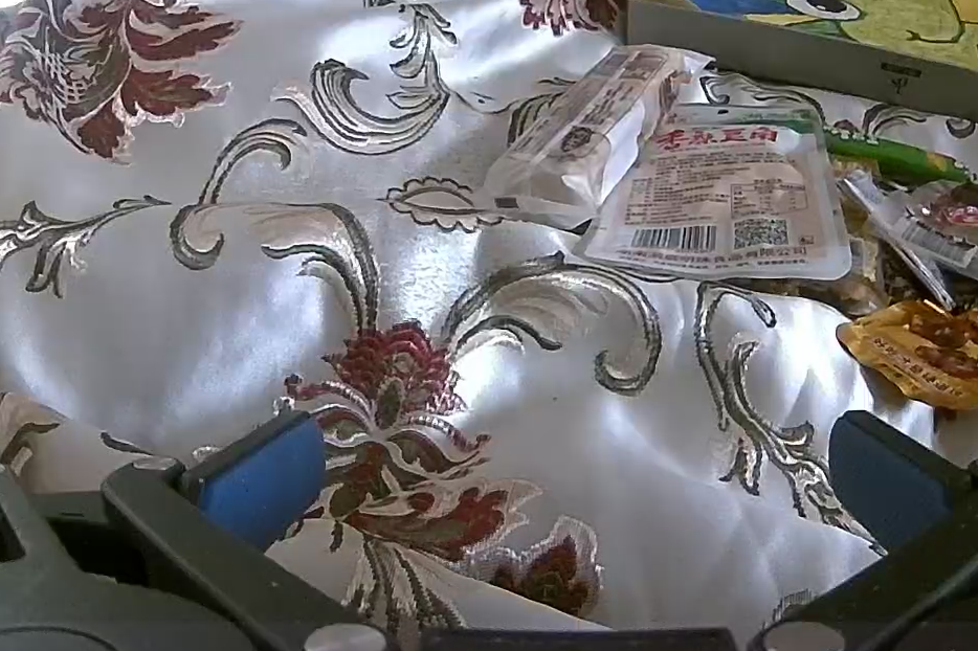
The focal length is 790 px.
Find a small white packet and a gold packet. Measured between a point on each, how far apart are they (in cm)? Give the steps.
Small white packet: at (727, 191), depth: about 31.8 cm
Gold packet: at (948, 360), depth: about 26.8 cm
Offset in the image plane: about 10.1 cm
Depth offset = 31.8 - 26.8 = 5.0 cm
Straight-line distance = sqrt(offset in the image plane^2 + depth offset^2) = sqrt(10.1^2 + 5.0^2) = 11.3 cm
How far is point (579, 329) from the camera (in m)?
0.255
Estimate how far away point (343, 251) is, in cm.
23.6
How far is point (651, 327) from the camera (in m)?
0.252
